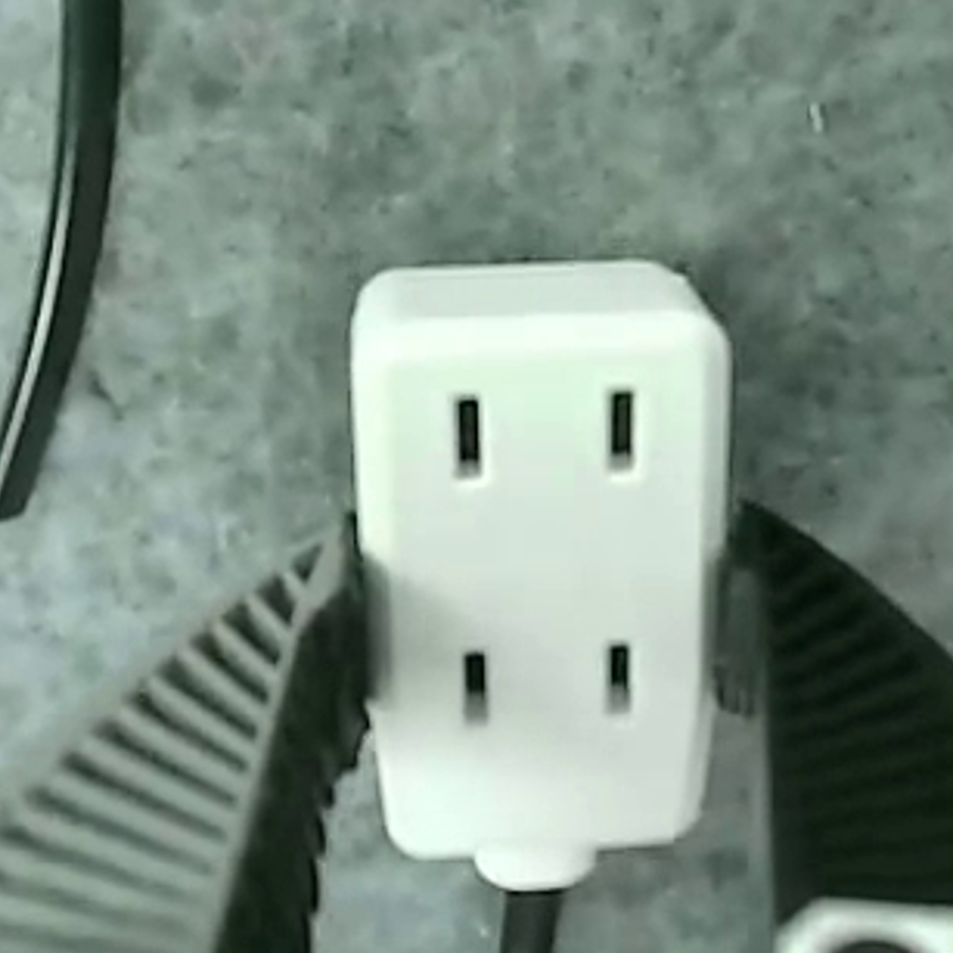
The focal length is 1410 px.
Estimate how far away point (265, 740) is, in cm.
9.2
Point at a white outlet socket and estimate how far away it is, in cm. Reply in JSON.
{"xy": [544, 473], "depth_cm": 10.4}
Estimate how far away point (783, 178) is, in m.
0.12
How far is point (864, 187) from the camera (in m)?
0.12
